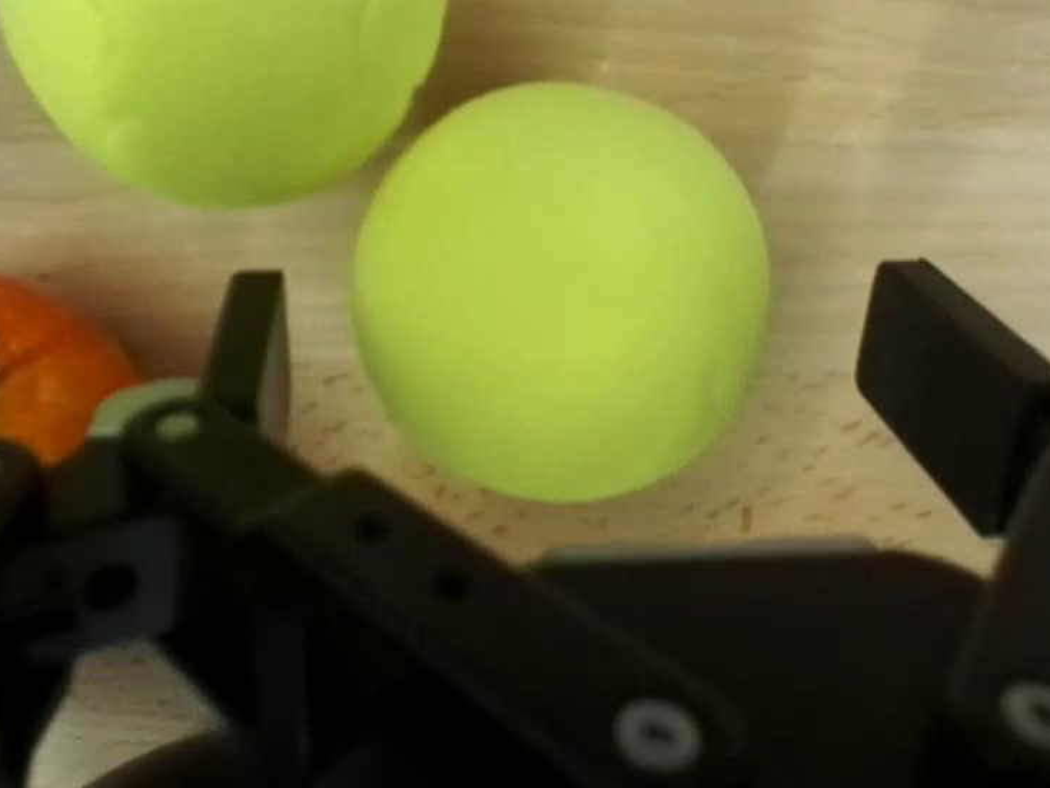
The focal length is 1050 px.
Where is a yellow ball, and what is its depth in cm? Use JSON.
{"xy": [561, 292], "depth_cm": 13.1}
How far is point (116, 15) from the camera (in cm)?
12.4
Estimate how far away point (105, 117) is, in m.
0.131
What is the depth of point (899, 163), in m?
0.165
